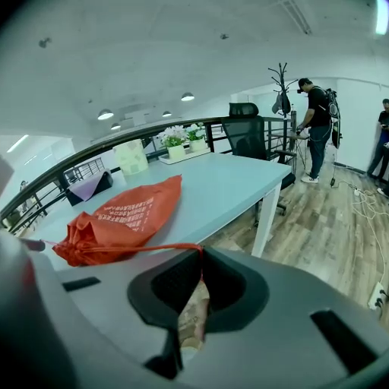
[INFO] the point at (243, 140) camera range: 1070mm
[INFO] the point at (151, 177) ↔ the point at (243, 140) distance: 1028mm
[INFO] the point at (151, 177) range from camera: 506mm
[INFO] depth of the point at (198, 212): 234mm
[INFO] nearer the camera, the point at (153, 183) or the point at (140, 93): the point at (153, 183)
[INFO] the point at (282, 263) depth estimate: 650mm
